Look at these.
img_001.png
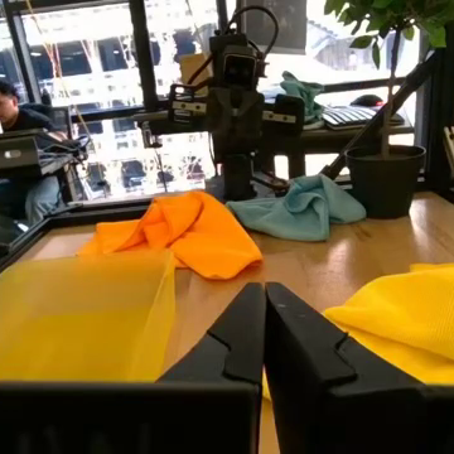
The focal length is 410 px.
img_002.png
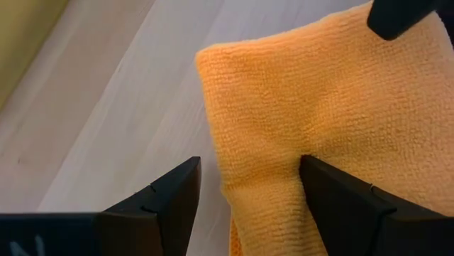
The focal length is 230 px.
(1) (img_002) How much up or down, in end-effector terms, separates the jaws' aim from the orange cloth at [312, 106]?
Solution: 3.0 centimetres up
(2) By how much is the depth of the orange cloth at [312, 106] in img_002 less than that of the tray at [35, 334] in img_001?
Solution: 34.5 centimetres
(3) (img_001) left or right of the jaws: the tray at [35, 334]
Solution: left
